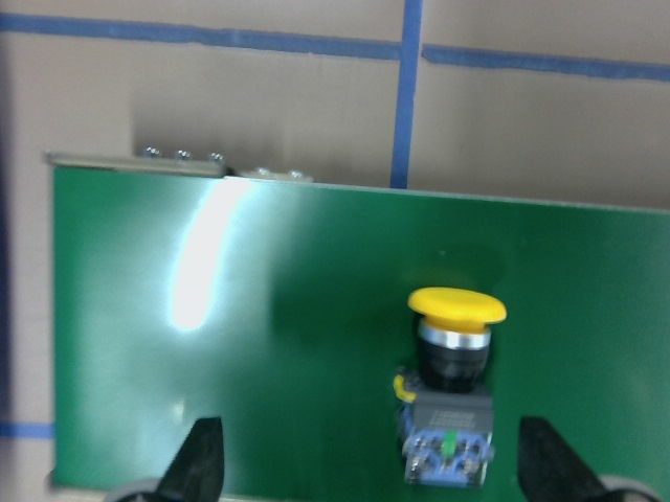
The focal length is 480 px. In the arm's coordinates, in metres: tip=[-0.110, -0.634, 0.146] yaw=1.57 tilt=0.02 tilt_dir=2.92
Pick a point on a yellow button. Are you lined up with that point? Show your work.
Yellow button: pixel (464, 311)
Going straight down, the gripper lands at: (362, 356)
Offset right in the picture ≈ 0.045 m
Offset up in the picture ≈ 0.027 m
Picture right, in the arm's axes = (cos(yaw), sin(yaw)) = (cos(1.57), sin(1.57)) = (0.001, 1.000)
Picture up, in the arm's axes = (-sin(yaw), cos(yaw)) = (-1.000, 0.001)
Move = offset right × picture right + offset up × picture up = 0.045 × (0.001, 1.000) + 0.027 × (-1.000, 0.001) = (-0.027, 0.045) m
New position = tip + move = (-0.110, -0.634) + (-0.027, 0.045) = (-0.137, -0.589) m
Length of the move = √((-0.027)² + 0.045²) = 0.052 m
Lined up (within 0.02 m)? 0.052 ≥ 0.02, so no
